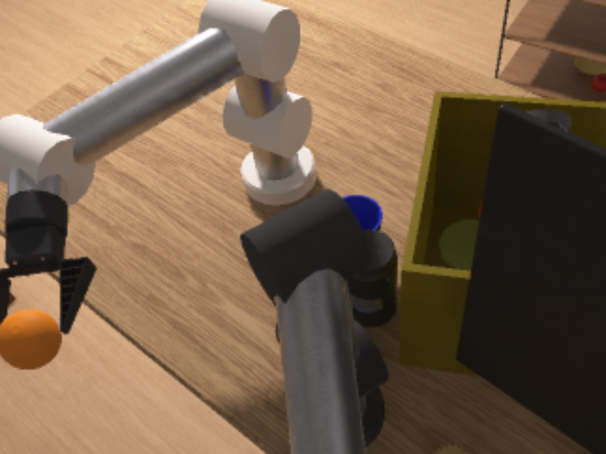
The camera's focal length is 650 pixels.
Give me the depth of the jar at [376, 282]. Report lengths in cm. about 82.3 cm
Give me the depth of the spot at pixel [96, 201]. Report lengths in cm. about 113.7 cm
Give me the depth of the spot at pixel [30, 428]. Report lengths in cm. about 186.6 cm
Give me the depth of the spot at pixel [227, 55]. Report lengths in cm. about 87.1 cm
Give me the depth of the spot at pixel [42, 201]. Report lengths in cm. about 80.6 cm
